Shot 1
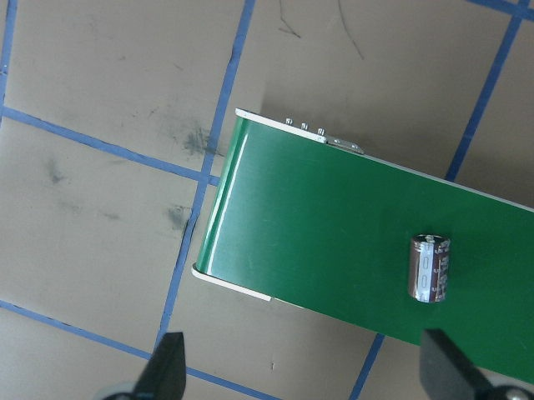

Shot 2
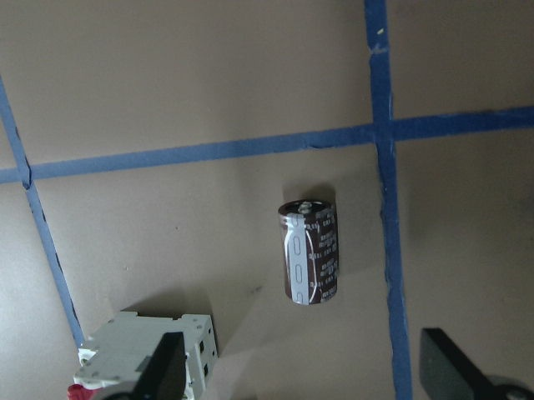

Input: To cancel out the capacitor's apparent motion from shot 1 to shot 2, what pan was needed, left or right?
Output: left
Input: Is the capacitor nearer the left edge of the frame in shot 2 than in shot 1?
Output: yes
